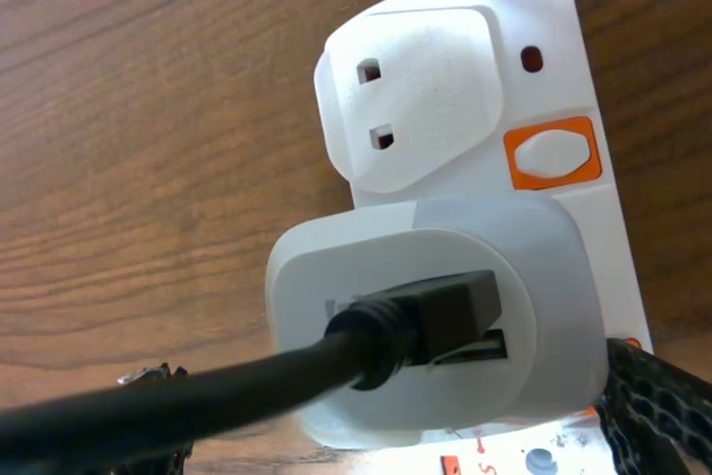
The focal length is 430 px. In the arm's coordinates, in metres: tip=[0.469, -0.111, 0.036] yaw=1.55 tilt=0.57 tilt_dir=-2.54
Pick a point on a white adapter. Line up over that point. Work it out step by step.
White adapter: pixel (347, 264)
Going straight down, the gripper lands at: (369, 392)
Gap right in the image ≈ -0.001 m
Gap up in the image ≈ 0.029 m
Image right, in the arm's axes = (cos(yaw), sin(yaw)) = (cos(1.55), sin(1.55)) = (0.021, 1.000)
Image up, in the arm's axes = (-sin(yaw), cos(yaw)) = (-1.000, 0.021)
Move = gap right · image right + gap up · image up = -0.001 · (0.021, 1.000) + 0.029 · (-1.000, 0.021) = (-0.029, 0.000) m
Goal = tip + move = (0.469, -0.111) + (-0.029, 0.000) = (0.440, -0.111) m
Length of the move = √((-0.029)² + 0.000²) = 0.029 m
Lined up to begin with (within 0.02 m)? 0.029 ≥ 0.02, so no
